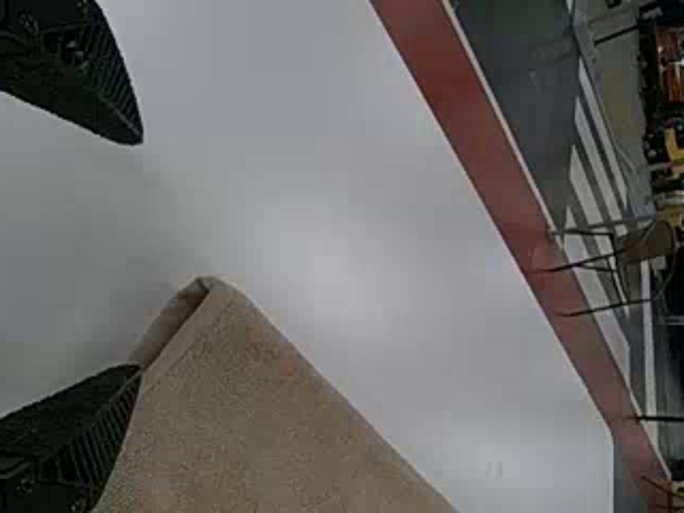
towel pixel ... (x=266, y=417)
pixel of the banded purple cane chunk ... Banded purple cane chunk not found.
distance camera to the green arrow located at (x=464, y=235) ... Can't see any green arrow.
